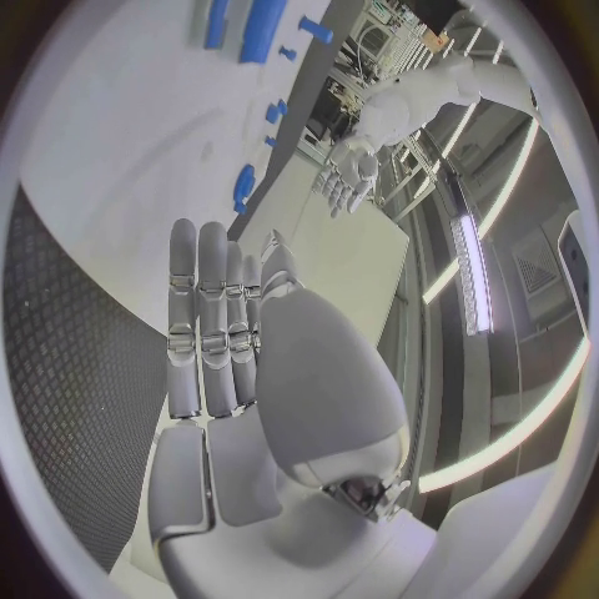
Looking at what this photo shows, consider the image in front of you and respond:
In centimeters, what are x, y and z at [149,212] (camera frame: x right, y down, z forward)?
(-11.7, -5.6, 10.0)

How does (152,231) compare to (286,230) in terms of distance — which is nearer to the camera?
(152,231)

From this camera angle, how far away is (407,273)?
2050 mm

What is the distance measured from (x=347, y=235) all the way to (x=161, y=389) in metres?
1.146

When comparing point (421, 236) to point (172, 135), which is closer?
point (172, 135)

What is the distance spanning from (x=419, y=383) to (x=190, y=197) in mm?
2294

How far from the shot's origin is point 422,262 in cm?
188.1

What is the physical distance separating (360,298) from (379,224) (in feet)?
1.618

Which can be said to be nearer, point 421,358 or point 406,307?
point 421,358

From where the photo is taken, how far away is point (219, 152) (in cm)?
15.5

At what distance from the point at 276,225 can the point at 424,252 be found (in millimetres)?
2194

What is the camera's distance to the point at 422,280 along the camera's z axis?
1.847 meters

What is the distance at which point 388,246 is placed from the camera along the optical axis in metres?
1.142

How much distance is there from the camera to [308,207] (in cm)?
102.4

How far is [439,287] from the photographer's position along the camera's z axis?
1.297 m

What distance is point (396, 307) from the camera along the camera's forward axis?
6.294 feet

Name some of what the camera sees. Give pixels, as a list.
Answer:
- blue block (262,25)
- board (112,150)

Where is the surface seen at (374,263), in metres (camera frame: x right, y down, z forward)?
(0.592, -0.206, 1.123)
